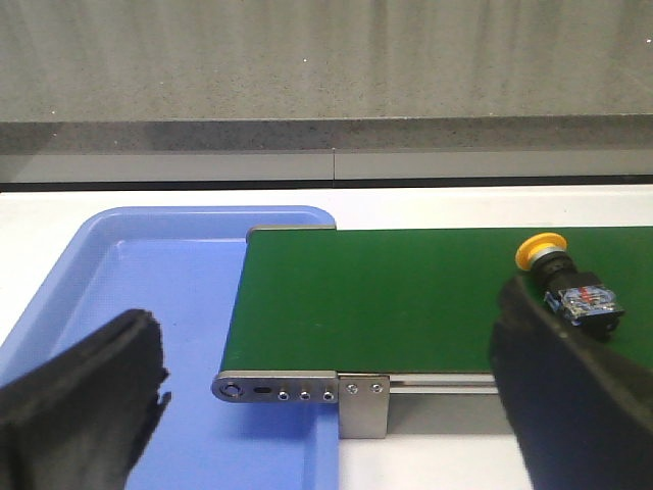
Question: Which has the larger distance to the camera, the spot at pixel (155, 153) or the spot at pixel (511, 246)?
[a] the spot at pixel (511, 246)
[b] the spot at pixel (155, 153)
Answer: b

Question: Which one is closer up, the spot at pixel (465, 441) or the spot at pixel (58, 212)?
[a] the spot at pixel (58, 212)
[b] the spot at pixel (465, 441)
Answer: b

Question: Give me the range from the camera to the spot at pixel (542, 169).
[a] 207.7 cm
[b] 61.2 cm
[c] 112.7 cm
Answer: b

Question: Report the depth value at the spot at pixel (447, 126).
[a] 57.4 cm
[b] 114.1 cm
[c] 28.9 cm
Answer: a

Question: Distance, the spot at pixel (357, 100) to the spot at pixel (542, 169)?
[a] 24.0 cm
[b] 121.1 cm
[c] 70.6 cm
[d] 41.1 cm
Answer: a

